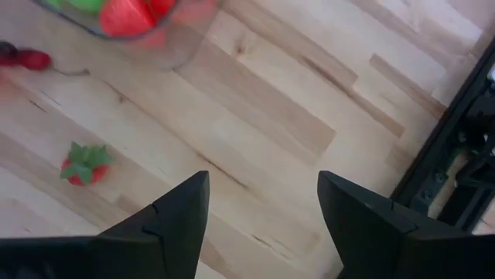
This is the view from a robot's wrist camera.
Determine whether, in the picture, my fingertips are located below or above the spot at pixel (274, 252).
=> The fingertips appear above the spot at pixel (274, 252) in the picture.
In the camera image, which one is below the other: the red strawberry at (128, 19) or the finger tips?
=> In the camera image, the finger tips are below the red strawberry at (128, 19).
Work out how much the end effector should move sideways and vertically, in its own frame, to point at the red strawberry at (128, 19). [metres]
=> It's 0.102 metres to the left and 0.074 metres up in the gripper's frame.
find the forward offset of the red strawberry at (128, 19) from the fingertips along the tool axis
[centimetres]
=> 11.6 centimetres more.
